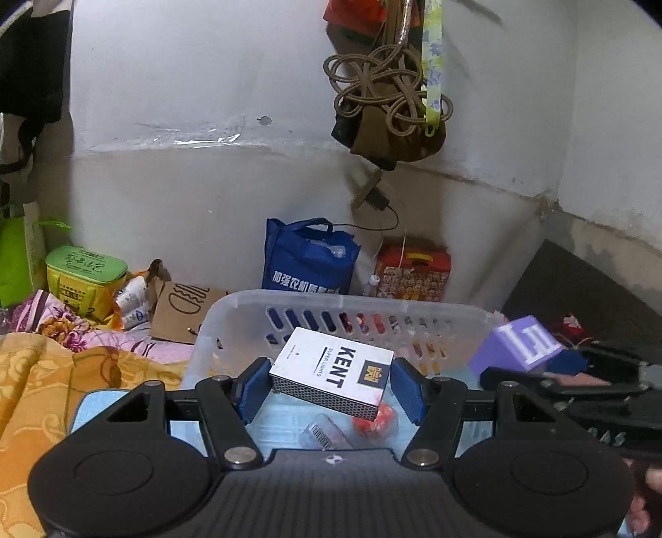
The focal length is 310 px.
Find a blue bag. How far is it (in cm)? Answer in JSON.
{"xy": [306, 261], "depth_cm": 80.1}
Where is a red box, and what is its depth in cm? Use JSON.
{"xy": [410, 273], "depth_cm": 100.1}
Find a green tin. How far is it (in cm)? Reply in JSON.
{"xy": [85, 274], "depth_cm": 67.1}
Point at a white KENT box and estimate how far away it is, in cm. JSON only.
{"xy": [335, 373], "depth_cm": 14.0}
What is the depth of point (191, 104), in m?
0.662
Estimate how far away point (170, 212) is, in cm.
79.1
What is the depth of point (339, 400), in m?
0.132
